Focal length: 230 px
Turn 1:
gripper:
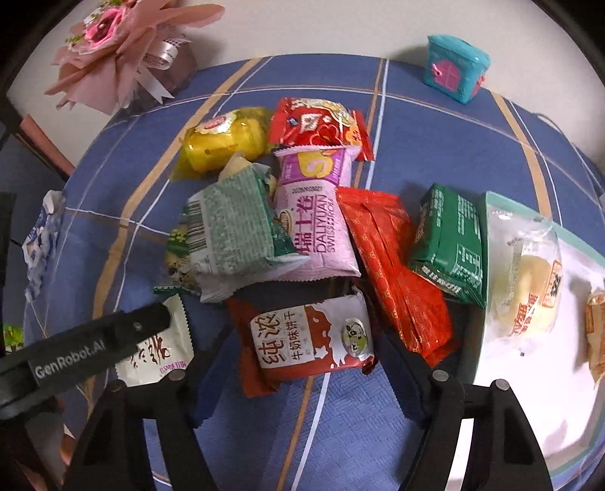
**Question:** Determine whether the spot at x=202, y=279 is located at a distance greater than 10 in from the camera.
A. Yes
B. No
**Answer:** B. No

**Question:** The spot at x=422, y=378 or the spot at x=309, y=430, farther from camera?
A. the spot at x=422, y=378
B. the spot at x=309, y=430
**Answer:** B. the spot at x=309, y=430

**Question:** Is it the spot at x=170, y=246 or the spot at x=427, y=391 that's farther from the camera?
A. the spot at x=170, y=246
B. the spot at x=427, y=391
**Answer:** A. the spot at x=170, y=246

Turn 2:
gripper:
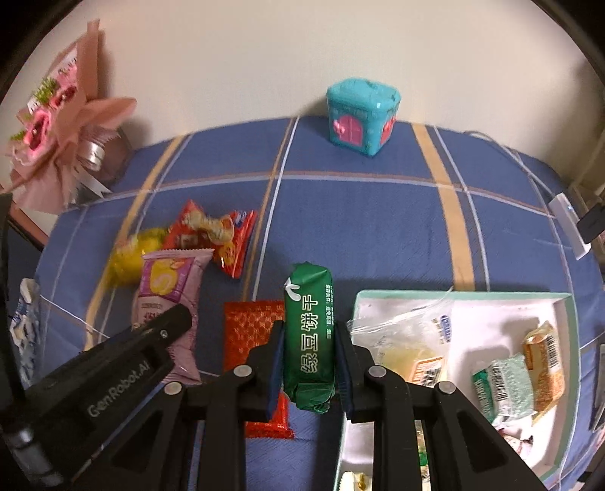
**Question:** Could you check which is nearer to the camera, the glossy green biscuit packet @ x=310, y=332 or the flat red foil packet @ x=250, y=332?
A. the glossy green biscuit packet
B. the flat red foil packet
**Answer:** A. the glossy green biscuit packet

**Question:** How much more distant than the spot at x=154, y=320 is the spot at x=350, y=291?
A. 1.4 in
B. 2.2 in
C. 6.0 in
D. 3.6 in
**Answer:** D. 3.6 in

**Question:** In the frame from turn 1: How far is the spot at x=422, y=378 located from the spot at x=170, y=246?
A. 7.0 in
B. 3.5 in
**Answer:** A. 7.0 in

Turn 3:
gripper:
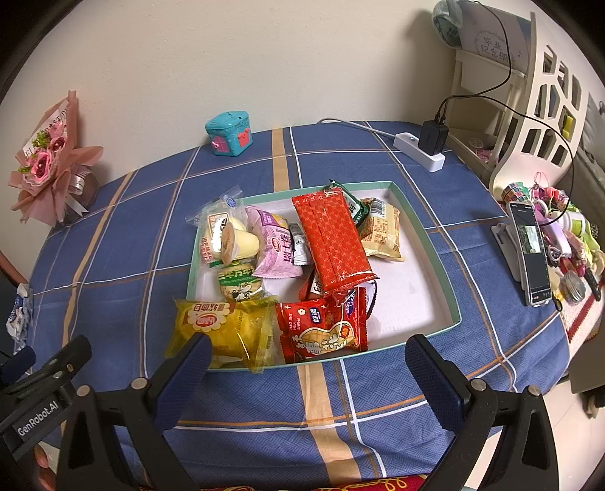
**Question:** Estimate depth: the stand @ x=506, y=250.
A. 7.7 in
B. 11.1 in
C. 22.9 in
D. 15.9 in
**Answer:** B. 11.1 in

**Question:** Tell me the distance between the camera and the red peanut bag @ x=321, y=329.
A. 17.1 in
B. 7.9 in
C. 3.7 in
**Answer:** B. 7.9 in

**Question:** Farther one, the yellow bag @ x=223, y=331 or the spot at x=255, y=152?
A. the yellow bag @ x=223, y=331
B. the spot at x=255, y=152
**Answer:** B. the spot at x=255, y=152

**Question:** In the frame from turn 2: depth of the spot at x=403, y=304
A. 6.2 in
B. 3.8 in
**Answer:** A. 6.2 in

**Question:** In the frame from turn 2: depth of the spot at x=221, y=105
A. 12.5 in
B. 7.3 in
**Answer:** A. 12.5 in

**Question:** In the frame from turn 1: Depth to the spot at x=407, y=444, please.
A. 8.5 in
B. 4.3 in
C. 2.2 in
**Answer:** B. 4.3 in

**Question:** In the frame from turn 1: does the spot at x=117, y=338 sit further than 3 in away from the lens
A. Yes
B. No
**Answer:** A. Yes

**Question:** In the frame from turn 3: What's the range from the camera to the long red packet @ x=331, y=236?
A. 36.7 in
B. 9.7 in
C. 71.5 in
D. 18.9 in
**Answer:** B. 9.7 in

